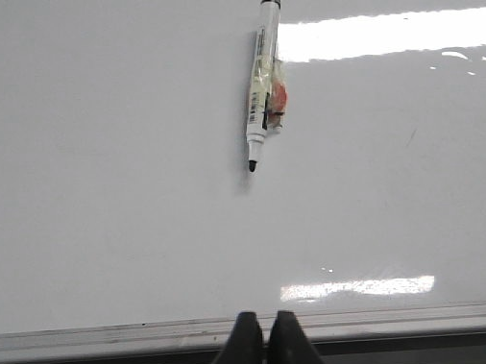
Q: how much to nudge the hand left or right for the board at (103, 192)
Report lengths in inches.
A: Should be 4.4 inches to the left.
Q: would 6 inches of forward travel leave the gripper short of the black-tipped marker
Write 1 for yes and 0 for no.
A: 1
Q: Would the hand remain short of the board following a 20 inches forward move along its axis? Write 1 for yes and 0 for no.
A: 0
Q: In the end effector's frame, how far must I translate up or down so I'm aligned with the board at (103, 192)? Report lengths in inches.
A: Move the gripper 1.4 inches down.
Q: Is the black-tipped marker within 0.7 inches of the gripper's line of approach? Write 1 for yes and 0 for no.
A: 0
